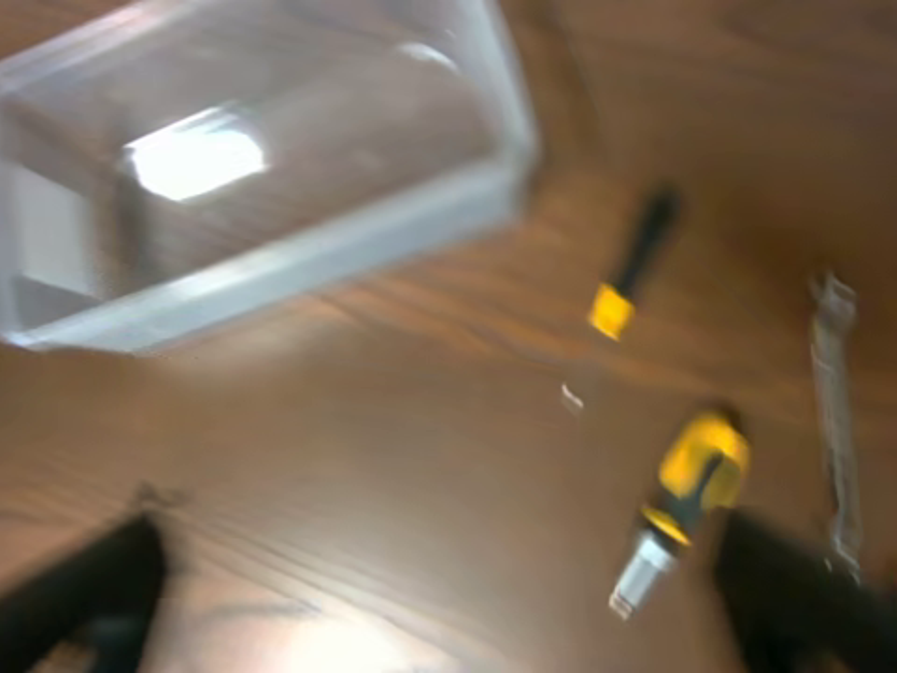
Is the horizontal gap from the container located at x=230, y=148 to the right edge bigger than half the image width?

yes

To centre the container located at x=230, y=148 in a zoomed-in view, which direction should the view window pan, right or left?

left

